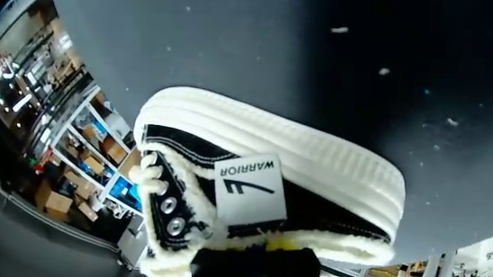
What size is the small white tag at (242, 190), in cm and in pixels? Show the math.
Real size: about 3.5 cm
Endpoints: (215, 194), (282, 185)
Size in pixels = sqrt((282 - 215)^2 + (194 - 185)^2) = 68 px
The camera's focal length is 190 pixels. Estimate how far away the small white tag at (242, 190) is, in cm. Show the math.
Depth = focal length * real size / size in pixels = 190 * 3.5 / 68 = 9.8 cm
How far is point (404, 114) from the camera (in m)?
0.062
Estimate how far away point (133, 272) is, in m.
3.098
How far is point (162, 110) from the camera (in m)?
0.136
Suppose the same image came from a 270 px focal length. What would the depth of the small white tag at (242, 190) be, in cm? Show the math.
Depth = focal length * real size / size in pixels = 270 * 3.5 / 68 = 13.9 cm
